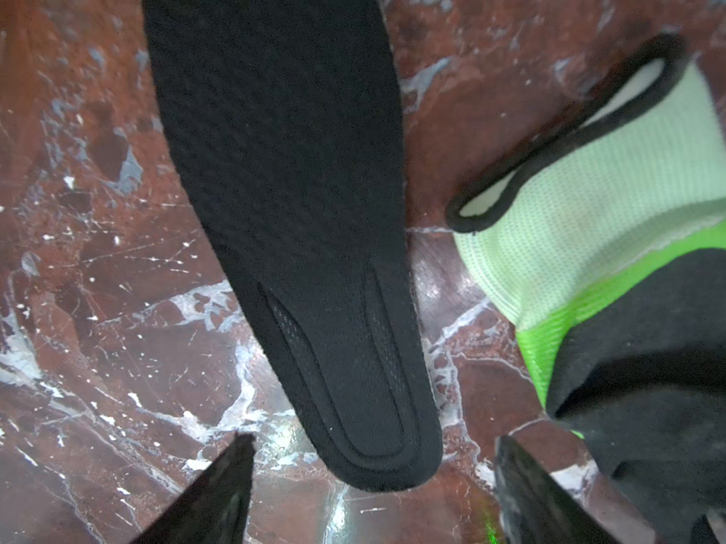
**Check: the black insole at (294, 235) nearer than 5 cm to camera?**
No

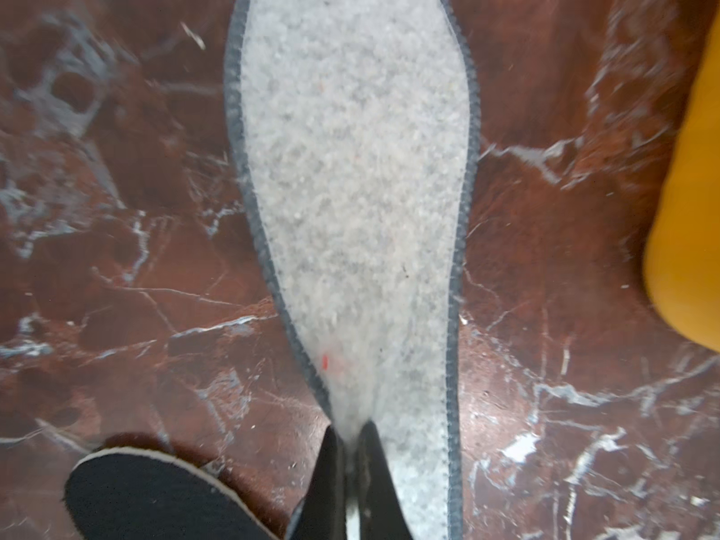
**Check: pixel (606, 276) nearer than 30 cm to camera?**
Yes

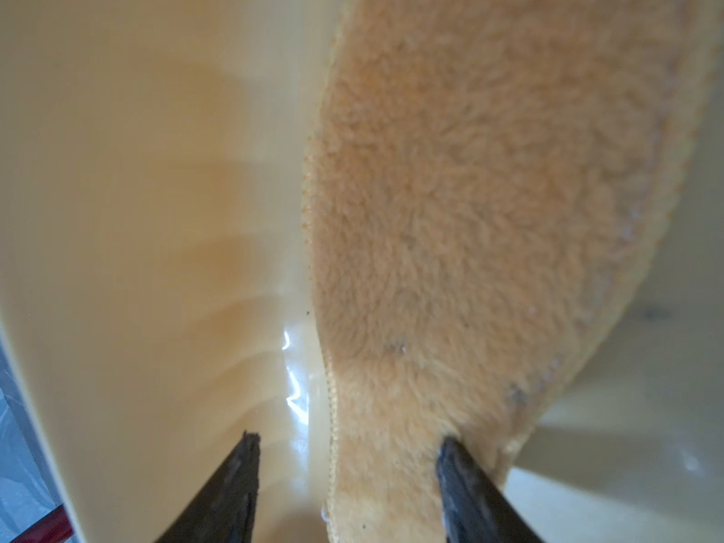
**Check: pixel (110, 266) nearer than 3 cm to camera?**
No

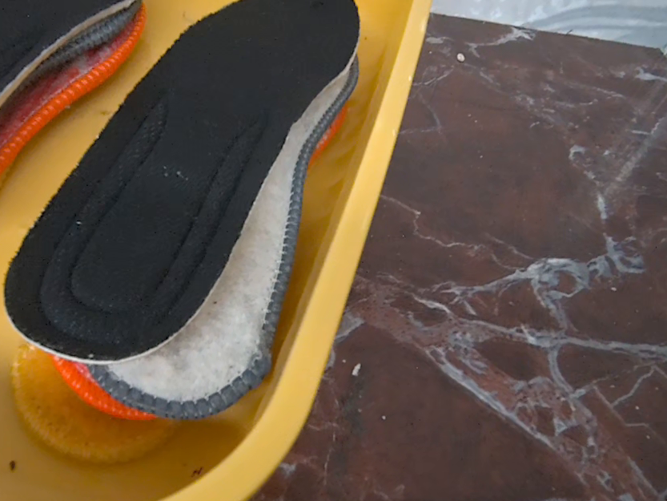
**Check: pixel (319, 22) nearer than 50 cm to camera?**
Yes

